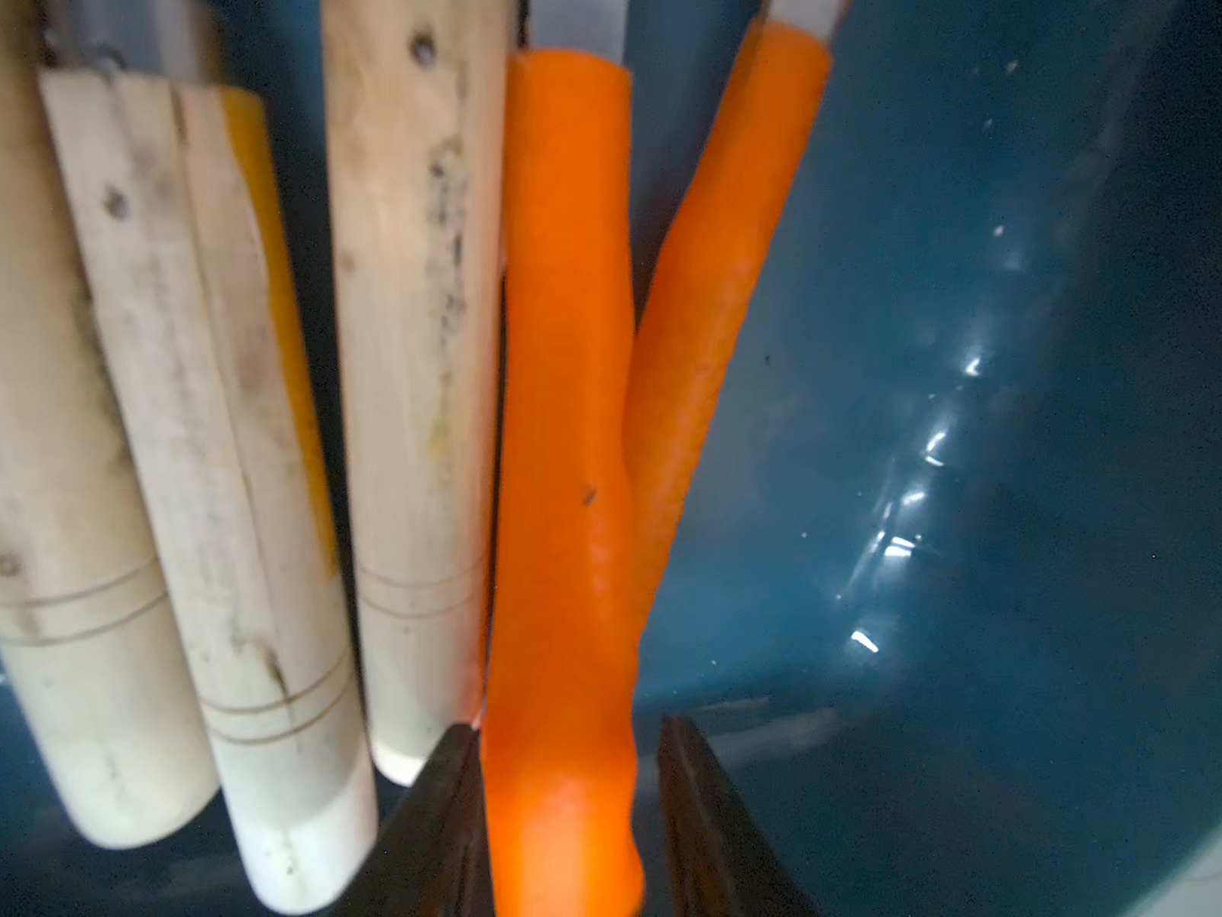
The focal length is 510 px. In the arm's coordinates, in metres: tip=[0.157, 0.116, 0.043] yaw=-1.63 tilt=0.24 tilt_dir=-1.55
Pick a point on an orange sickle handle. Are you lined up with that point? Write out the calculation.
Orange sickle handle: at (562, 475)
Where the gripper would land: (575, 749)
Error right in the picture ≈ -0.002 m
Error up in the picture ≈ 0.052 m
Picture right, in the arm's axes = (cos(yaw), sin(yaw)) = (cos(-1.63), sin(-1.63)) = (-0.059, -0.998)
Picture up, in the arm's axes = (-sin(yaw), cos(yaw)) = (0.998, -0.059)
Move = error right × picture right + error up × picture up = -0.002 × (-0.059, -0.998) + 0.052 × (0.998, -0.059) = (0.052, -0.001) m
Goal = tip + move = (0.157, 0.116) + (0.052, -0.001) = (0.209, 0.115) m
Distance to move = √(0.052² + (-0.001)²) = 0.052 m
Lined up (within 0.02 m)? 0.052 ≥ 0.02, so no
